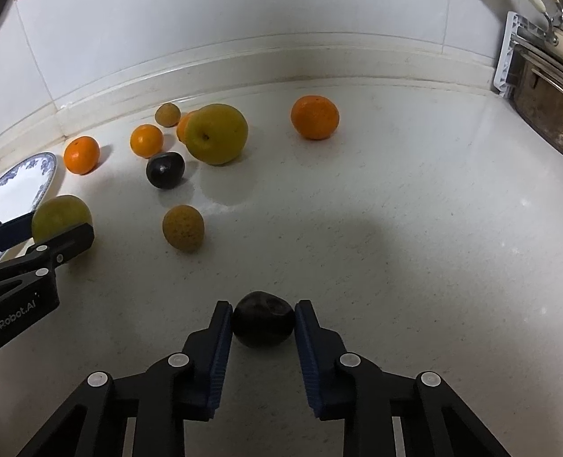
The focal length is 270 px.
Along the camera's viewing axis, the spot at pixel x=303, y=203 is 18.0 centimetres out.
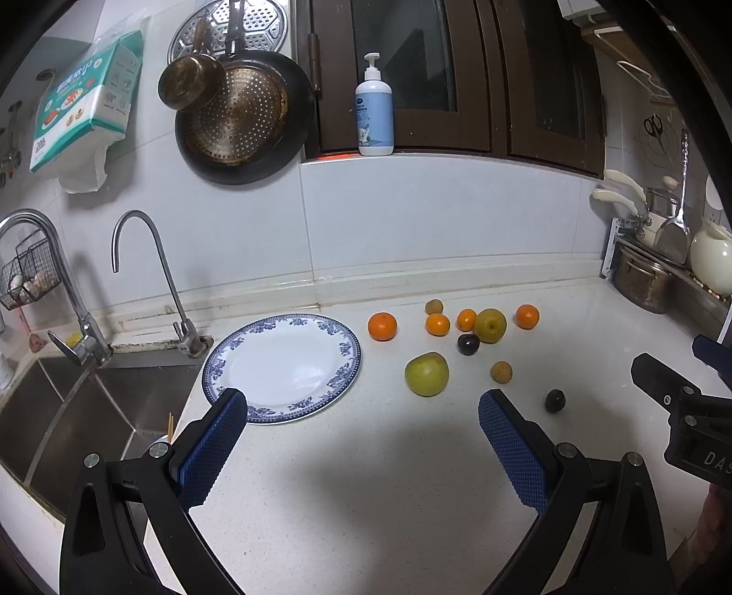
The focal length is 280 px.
Along the camera's viewing axis, the spot at pixel x=496, y=417 is 9.0 centimetres out.
